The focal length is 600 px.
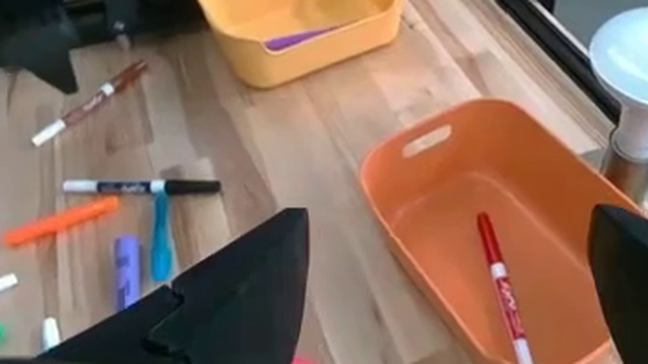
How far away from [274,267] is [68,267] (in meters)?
0.46

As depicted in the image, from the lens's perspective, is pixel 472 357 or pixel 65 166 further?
pixel 65 166

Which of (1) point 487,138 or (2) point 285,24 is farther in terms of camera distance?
(2) point 285,24

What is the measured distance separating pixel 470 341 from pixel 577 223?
134 millimetres

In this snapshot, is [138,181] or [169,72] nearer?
[138,181]

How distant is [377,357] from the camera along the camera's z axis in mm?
421

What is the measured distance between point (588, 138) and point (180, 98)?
1.311 feet

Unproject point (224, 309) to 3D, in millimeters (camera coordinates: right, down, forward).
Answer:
(-11, 14, 72)

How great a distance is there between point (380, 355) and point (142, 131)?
32.0 cm

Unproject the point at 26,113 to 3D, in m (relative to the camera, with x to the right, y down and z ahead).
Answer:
(-0.291, -0.070, 0.625)

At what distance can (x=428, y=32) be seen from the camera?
0.65 meters

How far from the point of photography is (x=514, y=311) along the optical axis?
419 millimetres

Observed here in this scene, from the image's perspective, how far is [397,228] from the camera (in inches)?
19.01

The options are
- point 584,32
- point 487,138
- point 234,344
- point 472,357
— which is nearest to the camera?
point 234,344

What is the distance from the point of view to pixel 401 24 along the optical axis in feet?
2.17

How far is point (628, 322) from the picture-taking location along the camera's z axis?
0.09 meters

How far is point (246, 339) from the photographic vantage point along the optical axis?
0.259 feet

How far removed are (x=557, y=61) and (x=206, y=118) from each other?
1.190 feet

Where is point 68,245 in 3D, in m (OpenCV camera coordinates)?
(-0.202, 0.049, 0.514)

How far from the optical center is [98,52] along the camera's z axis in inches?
26.75

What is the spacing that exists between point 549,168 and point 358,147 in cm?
17.8

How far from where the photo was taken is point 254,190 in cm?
52.9

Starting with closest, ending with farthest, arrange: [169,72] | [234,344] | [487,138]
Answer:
[234,344], [487,138], [169,72]
